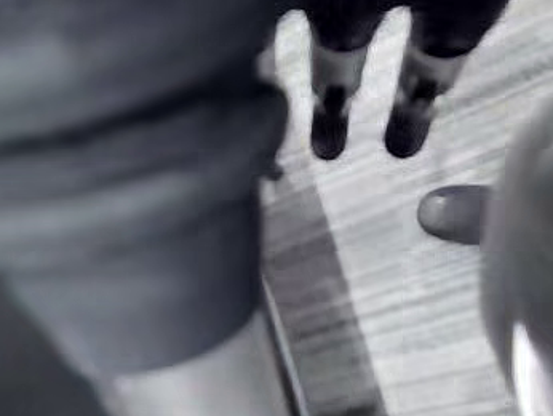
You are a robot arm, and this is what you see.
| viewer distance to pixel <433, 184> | 24 inches |
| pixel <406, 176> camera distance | 25 inches |
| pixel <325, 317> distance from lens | 26 inches |
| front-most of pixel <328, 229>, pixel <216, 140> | Pixel <216, 140> |
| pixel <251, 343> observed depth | 3 inches |
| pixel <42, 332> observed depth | 8 inches |
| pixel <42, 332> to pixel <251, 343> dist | 7 inches |
